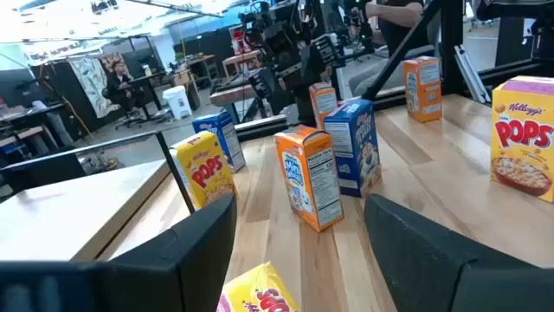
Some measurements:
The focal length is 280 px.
<question>Is the yellow cereal box at (522, 151) right of the gripper or left of it?</question>
<answer>Right</answer>
<question>Is the orange box at (305, 143) less than 400mm from where the fingers end? Reply YES or NO.</question>
<answer>YES</answer>
<question>how far do I still have to push forward to be even with the yellow cereal box at (522, 151)</question>
<answer>202mm</answer>
